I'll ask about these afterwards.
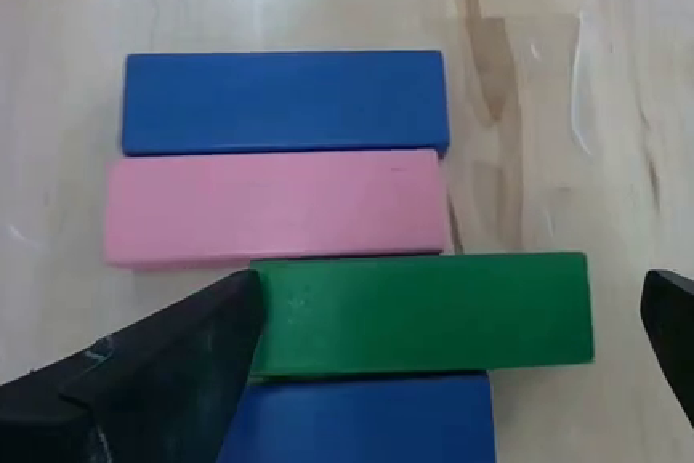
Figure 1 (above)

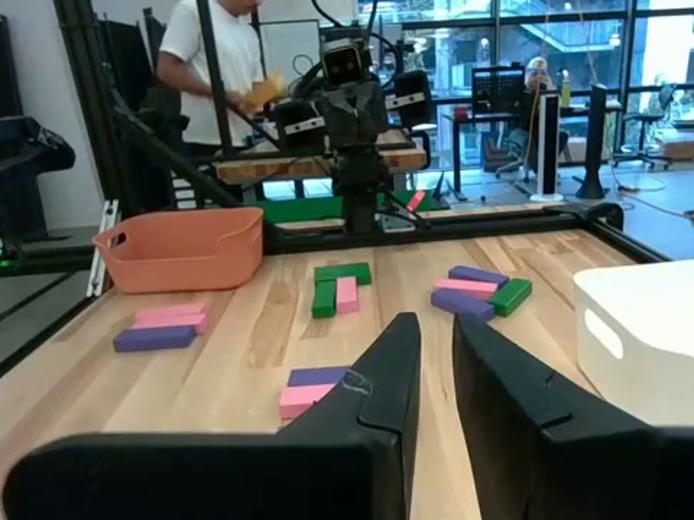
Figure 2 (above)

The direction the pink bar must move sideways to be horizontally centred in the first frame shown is right.
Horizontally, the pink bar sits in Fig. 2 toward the right.
